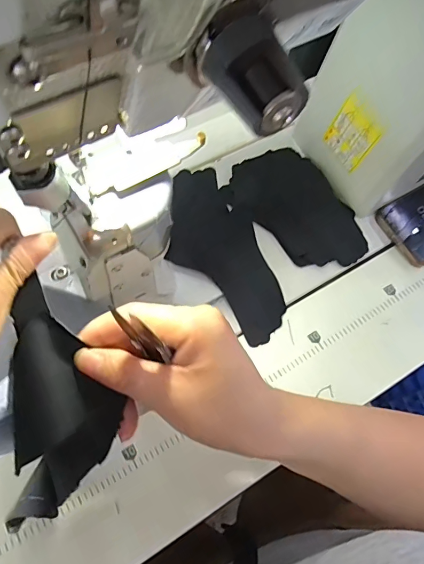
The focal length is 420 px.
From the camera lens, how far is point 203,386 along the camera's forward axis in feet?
0.731

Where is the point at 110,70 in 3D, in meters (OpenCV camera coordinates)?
(-0.031, -0.065, 0.130)

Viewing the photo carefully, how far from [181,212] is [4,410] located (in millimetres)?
263

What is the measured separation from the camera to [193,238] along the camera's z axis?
42.3 centimetres

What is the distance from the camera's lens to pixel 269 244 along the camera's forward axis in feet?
1.434

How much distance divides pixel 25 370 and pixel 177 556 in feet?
1.055

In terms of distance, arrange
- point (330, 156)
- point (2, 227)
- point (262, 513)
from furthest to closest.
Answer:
point (262, 513), point (330, 156), point (2, 227)

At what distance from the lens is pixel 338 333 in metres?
0.416

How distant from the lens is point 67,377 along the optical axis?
0.231 metres

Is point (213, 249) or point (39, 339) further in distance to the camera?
point (213, 249)

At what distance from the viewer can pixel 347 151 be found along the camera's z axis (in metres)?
0.417

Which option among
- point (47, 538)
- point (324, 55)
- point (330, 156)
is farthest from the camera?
point (330, 156)

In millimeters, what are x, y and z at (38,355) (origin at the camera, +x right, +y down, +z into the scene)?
(-91, 39, 223)

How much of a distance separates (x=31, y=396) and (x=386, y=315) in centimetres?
34.3

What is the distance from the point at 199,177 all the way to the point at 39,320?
27.8cm

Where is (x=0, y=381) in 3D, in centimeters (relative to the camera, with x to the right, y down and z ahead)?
(-10.9, 5.1, 21.9)

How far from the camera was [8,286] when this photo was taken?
0.204 m

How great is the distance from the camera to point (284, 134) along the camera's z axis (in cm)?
47.4

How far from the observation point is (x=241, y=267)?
42.0cm

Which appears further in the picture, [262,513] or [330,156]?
[262,513]

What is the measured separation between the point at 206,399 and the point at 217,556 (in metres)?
0.298

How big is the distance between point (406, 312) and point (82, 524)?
0.356 meters

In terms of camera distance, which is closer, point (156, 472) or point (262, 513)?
point (156, 472)
